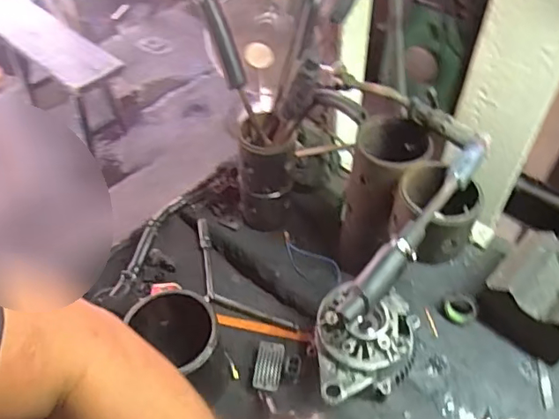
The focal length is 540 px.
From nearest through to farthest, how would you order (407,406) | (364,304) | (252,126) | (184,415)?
1. (184,415)
2. (364,304)
3. (407,406)
4. (252,126)

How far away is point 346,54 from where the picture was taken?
0.74 m

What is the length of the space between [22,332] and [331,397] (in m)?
0.39

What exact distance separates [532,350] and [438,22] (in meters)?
1.55

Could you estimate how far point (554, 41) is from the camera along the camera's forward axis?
73.0 centimetres

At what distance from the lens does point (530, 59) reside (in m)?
0.77

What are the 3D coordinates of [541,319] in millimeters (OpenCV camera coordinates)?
(315, 132, 648)

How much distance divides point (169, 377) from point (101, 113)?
216.2 cm

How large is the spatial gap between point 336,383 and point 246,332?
166 millimetres

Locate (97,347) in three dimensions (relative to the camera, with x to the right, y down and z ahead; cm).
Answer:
(-12.0, 9.2, 35.7)

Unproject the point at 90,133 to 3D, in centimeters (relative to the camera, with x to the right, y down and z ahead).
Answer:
(-84.5, -33.9, 241.2)

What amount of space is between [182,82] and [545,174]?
6.821ft

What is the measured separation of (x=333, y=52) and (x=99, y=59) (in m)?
1.65

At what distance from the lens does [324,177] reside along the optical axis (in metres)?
0.87

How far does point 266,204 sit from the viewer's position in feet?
2.71

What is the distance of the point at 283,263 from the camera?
0.80 metres

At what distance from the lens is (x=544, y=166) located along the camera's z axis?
1.19 m

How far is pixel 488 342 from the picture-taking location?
2.330 feet

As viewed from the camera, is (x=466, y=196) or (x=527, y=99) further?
(x=527, y=99)

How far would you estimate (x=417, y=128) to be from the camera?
0.66m

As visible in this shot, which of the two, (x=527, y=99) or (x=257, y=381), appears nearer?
(x=257, y=381)

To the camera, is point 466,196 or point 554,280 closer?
point 466,196

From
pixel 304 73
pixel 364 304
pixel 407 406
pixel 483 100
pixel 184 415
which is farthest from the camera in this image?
pixel 483 100
